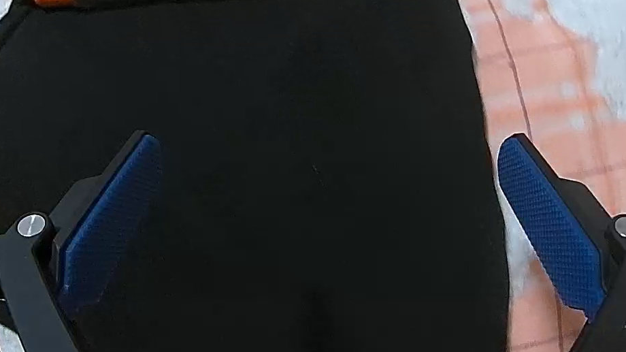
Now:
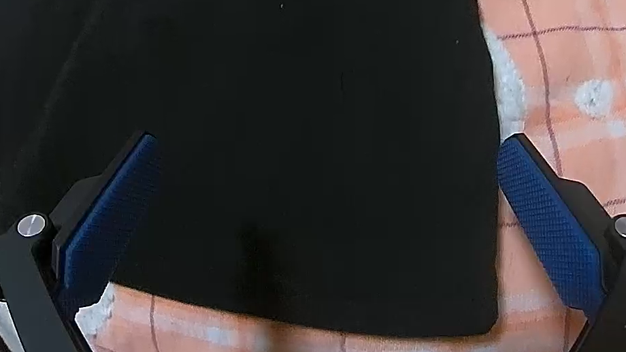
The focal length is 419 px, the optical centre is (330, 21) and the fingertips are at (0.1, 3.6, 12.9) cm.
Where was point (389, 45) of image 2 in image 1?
[415, 207]
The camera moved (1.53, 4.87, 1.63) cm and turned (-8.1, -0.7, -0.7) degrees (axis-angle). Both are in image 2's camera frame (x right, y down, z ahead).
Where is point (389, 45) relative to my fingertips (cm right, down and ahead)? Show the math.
Same point in image 1: (415, 207)
Lens distortion: too large to triangulate
Estimated depth ≈ 16.0 cm
Right of the camera = (x − centre x) × depth / focal length = (389 − 330) × 16.0 / 419 = 2.3 cm
Down from the camera = (y − centre y) × depth / focal length = (45 − 21) × 16.0 / 419 = 0.9 cm
From the fingertips = (right, down, depth) − fingertips = (2.3, 0.9, 16.0) − (0.1, 3.6, 12.9) = (2.2, -2.7, 3.1) cm
Between the fingers? no
